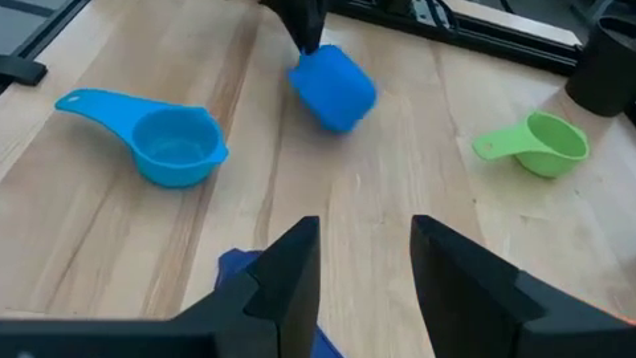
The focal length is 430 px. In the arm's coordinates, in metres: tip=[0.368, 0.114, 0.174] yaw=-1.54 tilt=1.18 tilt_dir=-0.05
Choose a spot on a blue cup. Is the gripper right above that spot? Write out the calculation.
Blue cup: pixel (334, 85)
Where the gripper would land: below the picture
Error right in the picture ≈ 0.025 m
Error up in the picture ≈ 0.255 m
Picture right, in the arm's axes = (cos(yaw), sin(yaw)) = (cos(-1.54), sin(-1.54)) = (0.031, -1.000)
Picture up, in the arm's axes = (-sin(yaw), cos(yaw)) = (1.000, 0.031)
Move = error right × picture right + error up × picture up = 0.025 × (0.031, -1.000) + 0.255 × (1.000, 0.031) = (0.256, -0.017) m
Target = tip + move = (0.368, 0.114) + (0.256, -0.017) = (0.624, 0.097) m
Distance to move = √(0.256² + (-0.017)²) = 0.257 m
Lined up (within 0.02 m)? 0.257 ≥ 0.02, so no
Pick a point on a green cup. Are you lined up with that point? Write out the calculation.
Green cup: pixel (549, 149)
Where the gripper would land: below the picture
Error right in the picture ≈ 0.250 m
Error up in the picture ≈ 0.249 m
Picture right, in the arm's axes = (cos(yaw), sin(yaw)) = (cos(-1.54), sin(-1.54)) = (0.031, -1.000)
Picture up, in the arm's axes = (-sin(yaw), cos(yaw)) = (1.000, 0.031)
Move = error right × picture right + error up × picture up = 0.250 × (0.031, -1.000) + 0.249 × (1.000, 0.031) = (0.257, -0.242) m
Target = tip + move = (0.368, 0.114) + (0.257, -0.242) = (0.625, -0.128) m
Distance to move = √(0.257² + (-0.242)²) = 0.353 m
Lined up (within 0.02 m)? 0.353 ≥ 0.02, so no
